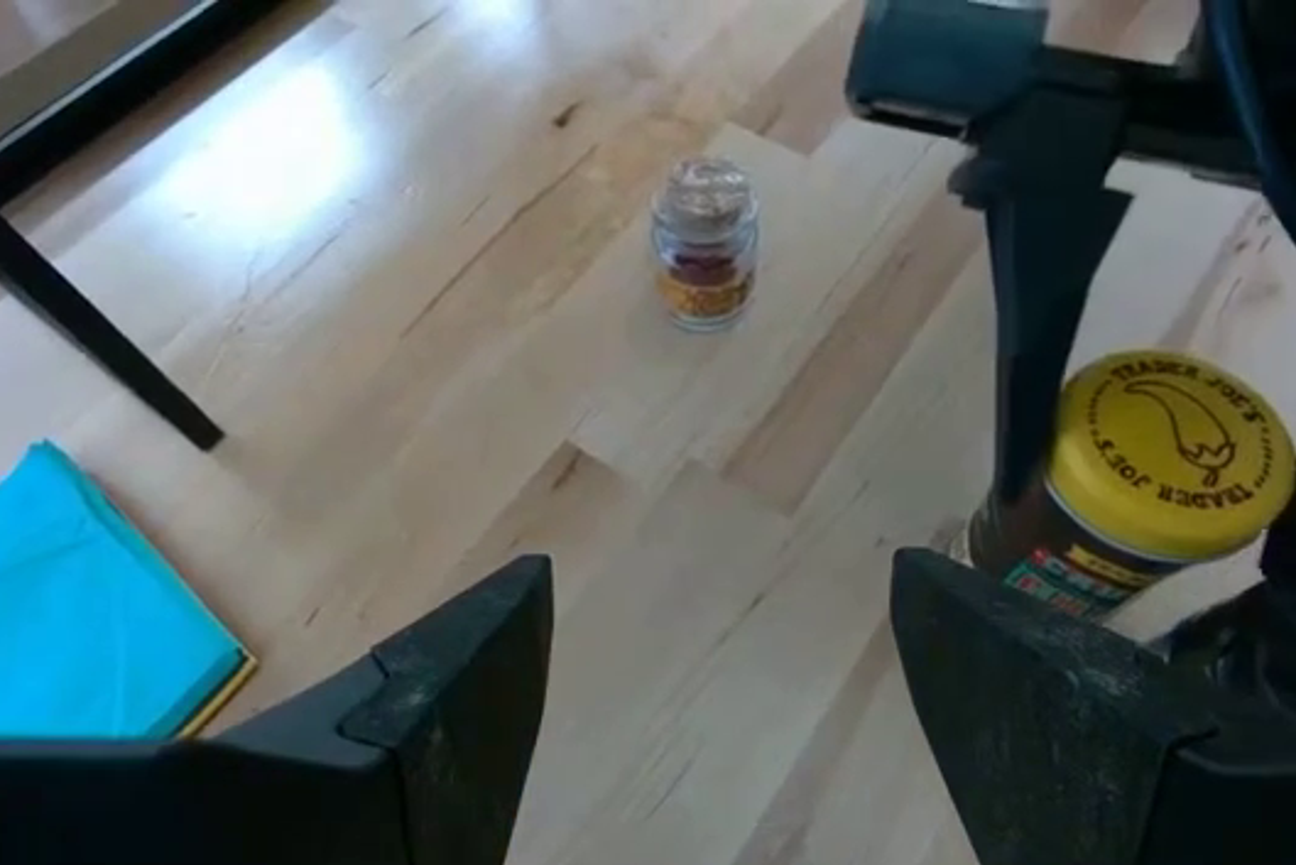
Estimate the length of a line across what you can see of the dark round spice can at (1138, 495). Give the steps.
Physical size ~ 4.1 cm
Edge pixels: (1057, 437), (1222, 555)
Apparent size = sqrt((1222 - 1057)**2 + (555 - 437)**2) = 203 px
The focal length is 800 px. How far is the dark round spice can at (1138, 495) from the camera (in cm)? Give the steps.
Depth = focal length * physical size / apparent size = 800 * 4.1 / 203 = 16.2 cm
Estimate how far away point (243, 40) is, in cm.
44.3
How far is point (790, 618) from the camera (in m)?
0.269
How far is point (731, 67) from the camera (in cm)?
40.3
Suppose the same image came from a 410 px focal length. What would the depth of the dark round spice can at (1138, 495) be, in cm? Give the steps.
Depth = focal length * physical size / apparent size = 410 * 4.1 / 203 = 8.3 cm
